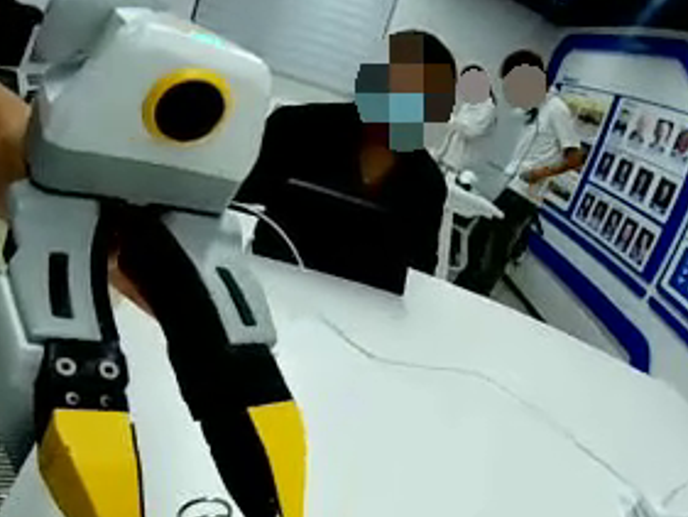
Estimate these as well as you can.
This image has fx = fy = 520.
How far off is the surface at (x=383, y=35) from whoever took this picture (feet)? 14.9 feet
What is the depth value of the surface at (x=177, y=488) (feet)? 0.9 feet
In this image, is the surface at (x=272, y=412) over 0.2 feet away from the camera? Yes
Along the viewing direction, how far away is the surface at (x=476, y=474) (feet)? 1.4 feet
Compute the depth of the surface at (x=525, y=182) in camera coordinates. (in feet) 8.6 feet
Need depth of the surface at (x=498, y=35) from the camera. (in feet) 14.9 feet
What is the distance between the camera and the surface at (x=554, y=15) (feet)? 14.5 feet
